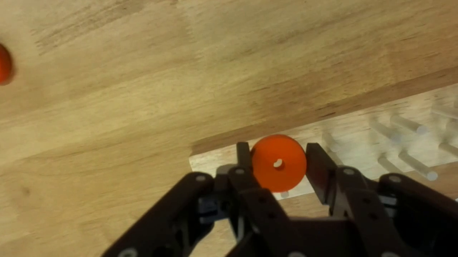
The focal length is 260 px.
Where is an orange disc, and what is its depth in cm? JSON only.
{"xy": [279, 160], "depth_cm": 16.9}
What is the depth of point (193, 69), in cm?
20.8
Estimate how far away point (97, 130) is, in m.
0.232
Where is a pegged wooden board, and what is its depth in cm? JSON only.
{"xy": [363, 145], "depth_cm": 19.2}
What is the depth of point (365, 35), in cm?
18.6
